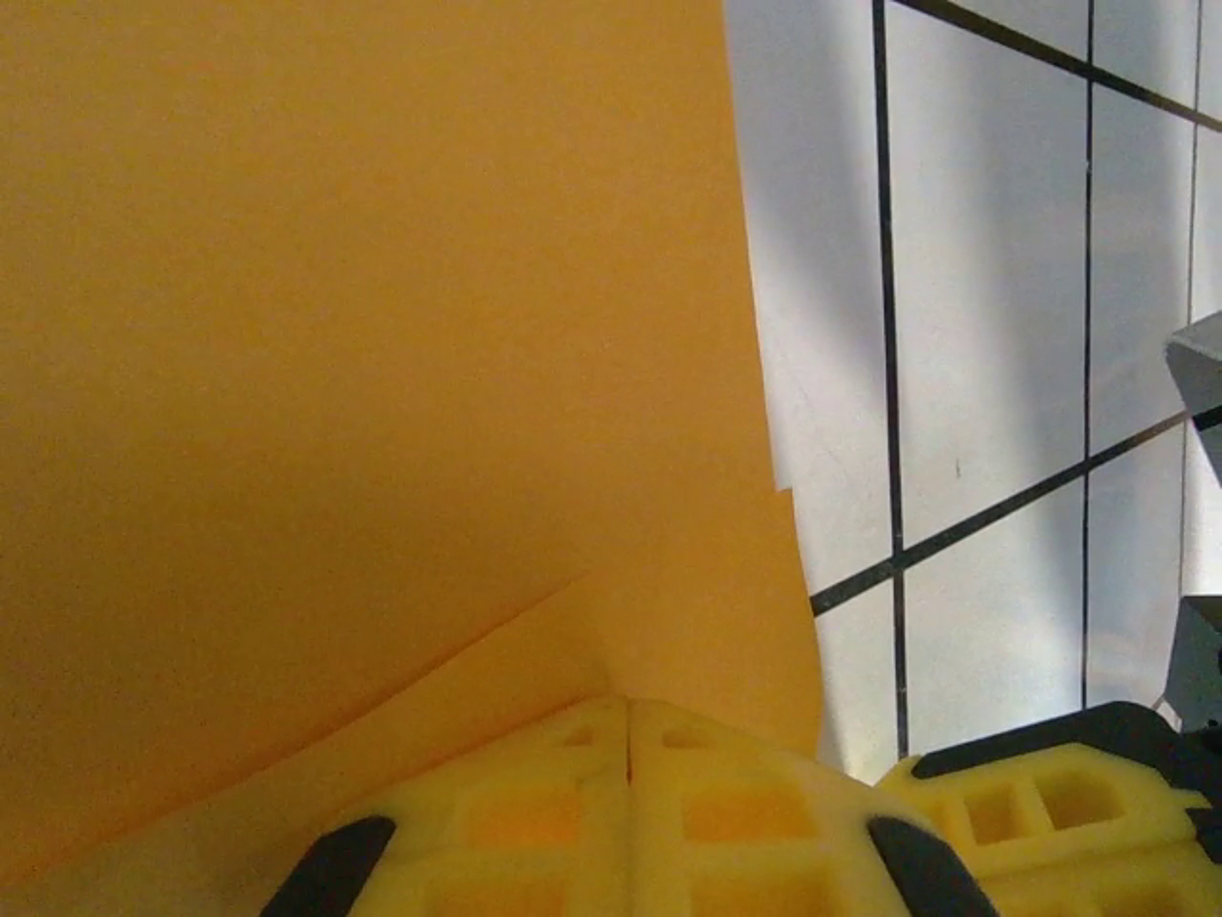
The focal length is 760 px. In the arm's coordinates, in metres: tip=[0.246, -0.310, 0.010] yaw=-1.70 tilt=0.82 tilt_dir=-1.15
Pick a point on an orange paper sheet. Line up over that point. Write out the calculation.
Orange paper sheet: at (363, 344)
Where the gripper would land: (608, 733)
Offset right in the picture ≈ -0.031 m
Offset up in the picture ≈ 0.046 m
Picture right, in the arm's axes = (cos(yaw), sin(yaw)) = (cos(-1.70), sin(-1.70)) = (-0.129, -0.992)
Picture up, in the arm's axes = (-sin(yaw), cos(yaw)) = (0.992, -0.129)
Move = offset right × picture right + offset up × picture up = -0.031 × (-0.129, -0.992) + 0.046 × (0.992, -0.129) = (0.050, 0.025) m
Target = tip + move = (0.246, -0.310) + (0.050, 0.025) = (0.296, -0.285) m
Distance to move = √(0.050² + 0.025²) = 0.056 m
Lined up to begin with (within 0.02 m)? 0.056 ≥ 0.02, so no
